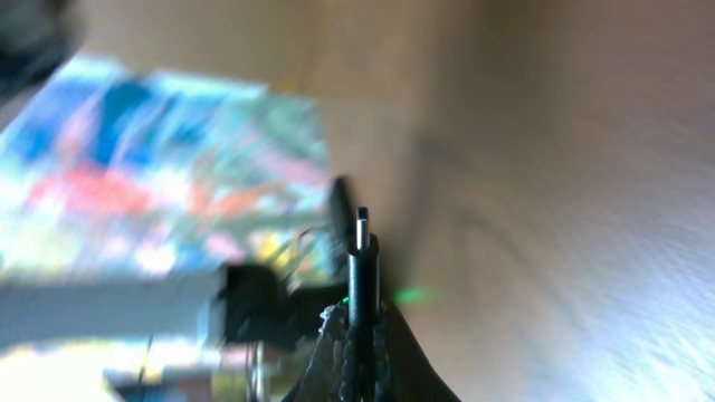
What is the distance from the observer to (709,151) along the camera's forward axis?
0.13 m

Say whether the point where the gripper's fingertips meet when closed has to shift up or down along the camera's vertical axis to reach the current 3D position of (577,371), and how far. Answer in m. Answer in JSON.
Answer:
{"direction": "down", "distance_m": 0.050}

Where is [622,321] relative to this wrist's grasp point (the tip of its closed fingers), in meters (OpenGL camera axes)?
(0.118, -0.019, -0.063)

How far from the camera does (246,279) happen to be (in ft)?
1.20

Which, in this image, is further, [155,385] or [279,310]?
[155,385]

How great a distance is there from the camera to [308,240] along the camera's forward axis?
1.27 m

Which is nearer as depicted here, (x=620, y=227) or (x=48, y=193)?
(x=620, y=227)

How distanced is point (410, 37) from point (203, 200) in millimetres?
859

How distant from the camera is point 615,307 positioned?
0.16 meters

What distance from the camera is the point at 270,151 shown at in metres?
0.96

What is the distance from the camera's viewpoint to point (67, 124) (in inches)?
31.86

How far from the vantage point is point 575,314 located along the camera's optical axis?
0.18m

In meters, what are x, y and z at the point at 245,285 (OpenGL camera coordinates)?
(-0.109, -0.086, -0.361)

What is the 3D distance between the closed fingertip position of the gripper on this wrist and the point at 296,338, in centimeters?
29.3

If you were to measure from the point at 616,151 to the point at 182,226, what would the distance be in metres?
1.14

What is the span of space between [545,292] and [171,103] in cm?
85.4

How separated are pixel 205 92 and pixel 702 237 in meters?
0.86

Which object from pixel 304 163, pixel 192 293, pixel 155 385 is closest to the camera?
pixel 192 293

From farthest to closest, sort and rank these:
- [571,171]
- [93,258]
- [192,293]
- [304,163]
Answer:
1. [93,258]
2. [304,163]
3. [192,293]
4. [571,171]

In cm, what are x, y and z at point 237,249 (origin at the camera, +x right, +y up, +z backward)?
(-39.6, -17.2, -123.0)

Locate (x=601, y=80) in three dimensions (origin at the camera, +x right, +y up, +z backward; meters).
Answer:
(0.119, 0.057, -0.172)

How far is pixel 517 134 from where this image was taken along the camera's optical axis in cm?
22.2

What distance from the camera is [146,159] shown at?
91.2cm

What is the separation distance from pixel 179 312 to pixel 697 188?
362 millimetres

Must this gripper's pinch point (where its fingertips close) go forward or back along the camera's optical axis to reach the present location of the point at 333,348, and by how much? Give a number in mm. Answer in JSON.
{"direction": "back", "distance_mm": 25}

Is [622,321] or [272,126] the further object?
[272,126]
